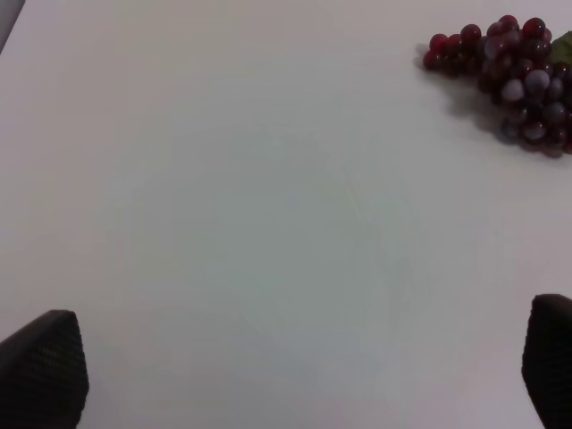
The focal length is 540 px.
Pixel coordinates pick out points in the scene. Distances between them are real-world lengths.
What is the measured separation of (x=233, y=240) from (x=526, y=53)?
0.289m

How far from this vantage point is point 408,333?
0.379 meters

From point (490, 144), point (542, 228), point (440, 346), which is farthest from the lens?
point (490, 144)

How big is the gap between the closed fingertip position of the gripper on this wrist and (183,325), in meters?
0.265

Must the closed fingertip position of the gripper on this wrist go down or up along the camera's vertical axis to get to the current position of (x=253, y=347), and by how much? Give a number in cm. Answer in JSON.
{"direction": "down", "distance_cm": 6.0}

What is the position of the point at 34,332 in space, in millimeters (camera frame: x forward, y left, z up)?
(104, 48, -22)

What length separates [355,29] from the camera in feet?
1.801

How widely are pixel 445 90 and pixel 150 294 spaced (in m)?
0.324

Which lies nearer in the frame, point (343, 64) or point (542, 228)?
point (542, 228)

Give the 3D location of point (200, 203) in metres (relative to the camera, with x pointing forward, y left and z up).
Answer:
(0.423, 0.069, 0.010)

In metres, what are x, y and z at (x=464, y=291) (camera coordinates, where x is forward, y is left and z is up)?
(0.399, -0.128, -0.056)

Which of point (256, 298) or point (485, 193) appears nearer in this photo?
point (256, 298)

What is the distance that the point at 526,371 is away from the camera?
0.121 meters

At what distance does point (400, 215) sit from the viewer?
0.431m

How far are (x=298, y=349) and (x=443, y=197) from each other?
0.177 m

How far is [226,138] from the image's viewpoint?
460mm

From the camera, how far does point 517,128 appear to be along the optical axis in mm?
467

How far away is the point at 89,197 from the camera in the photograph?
0.419 m

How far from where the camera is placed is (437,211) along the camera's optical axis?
1.432ft

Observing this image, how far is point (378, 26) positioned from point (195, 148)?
239 mm

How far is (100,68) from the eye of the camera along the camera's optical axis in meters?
0.492

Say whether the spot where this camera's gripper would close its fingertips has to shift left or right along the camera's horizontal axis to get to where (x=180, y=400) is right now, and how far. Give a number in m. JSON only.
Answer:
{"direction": "left", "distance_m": 0.072}

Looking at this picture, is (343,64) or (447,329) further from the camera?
(343,64)

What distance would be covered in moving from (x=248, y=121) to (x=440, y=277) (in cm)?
20.6

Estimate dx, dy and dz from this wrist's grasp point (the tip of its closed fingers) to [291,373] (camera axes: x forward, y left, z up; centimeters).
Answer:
(23.7, 0.2, -7.5)

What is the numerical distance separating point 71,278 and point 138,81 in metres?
0.194

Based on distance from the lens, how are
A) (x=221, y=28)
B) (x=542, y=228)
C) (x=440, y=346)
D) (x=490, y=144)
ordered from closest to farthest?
(x=440, y=346) → (x=542, y=228) → (x=490, y=144) → (x=221, y=28)
